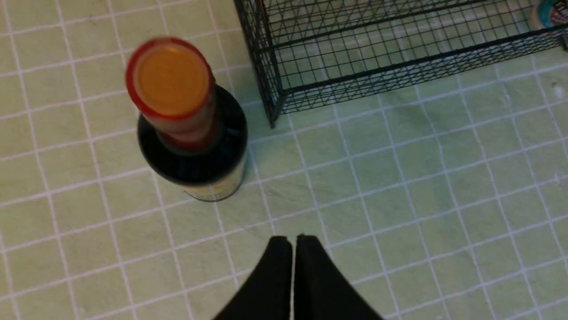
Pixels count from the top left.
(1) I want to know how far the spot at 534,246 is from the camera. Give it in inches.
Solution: around 16.4 inches
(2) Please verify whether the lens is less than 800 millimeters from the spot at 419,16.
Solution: yes
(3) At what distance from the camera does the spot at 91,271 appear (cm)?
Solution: around 36.7 centimeters
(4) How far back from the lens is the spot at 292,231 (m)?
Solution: around 0.391 meters
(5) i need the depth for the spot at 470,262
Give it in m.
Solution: around 0.406 meters
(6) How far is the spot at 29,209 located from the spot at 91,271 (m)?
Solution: around 0.080 meters
